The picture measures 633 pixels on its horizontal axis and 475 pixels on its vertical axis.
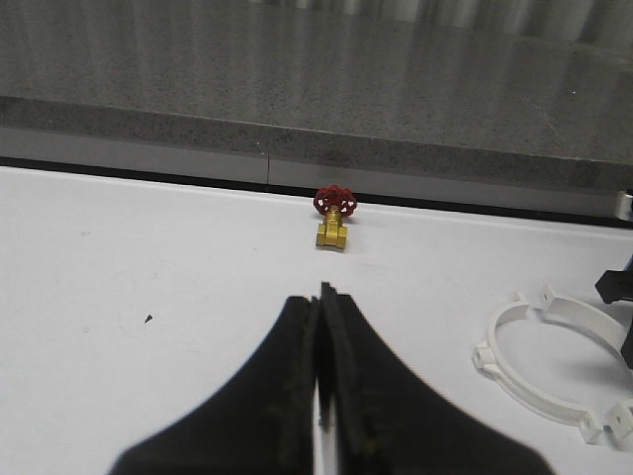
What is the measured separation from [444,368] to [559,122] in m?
0.43

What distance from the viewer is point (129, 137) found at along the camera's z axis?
0.60 meters

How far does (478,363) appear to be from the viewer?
0.44 meters

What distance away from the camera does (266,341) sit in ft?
0.32

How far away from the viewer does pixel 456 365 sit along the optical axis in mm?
439

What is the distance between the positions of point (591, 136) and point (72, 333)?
654mm

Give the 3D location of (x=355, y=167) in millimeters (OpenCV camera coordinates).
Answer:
(49, -61, 614)

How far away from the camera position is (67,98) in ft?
1.92

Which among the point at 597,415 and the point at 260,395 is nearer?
the point at 260,395

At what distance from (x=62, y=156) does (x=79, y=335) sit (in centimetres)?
29.7

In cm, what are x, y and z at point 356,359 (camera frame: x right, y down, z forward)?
(0.7, 2.6, 8.9)

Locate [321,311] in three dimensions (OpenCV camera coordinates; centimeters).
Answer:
(0.1, 2.4, 12.1)

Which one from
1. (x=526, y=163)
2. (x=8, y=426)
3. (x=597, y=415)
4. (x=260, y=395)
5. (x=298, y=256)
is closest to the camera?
(x=260, y=395)

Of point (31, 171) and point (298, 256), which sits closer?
point (298, 256)

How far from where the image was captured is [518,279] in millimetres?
544

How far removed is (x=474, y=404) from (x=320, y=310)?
0.34m

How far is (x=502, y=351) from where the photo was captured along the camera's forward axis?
45.7cm

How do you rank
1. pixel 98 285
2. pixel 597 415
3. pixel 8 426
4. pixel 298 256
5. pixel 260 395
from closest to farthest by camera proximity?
1. pixel 260 395
2. pixel 8 426
3. pixel 597 415
4. pixel 98 285
5. pixel 298 256

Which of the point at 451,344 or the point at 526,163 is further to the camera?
the point at 526,163

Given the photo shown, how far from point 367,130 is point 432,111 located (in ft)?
0.41

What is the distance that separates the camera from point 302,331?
104 millimetres

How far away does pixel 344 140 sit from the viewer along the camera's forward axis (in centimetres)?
58.9

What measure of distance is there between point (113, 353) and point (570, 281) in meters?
0.48
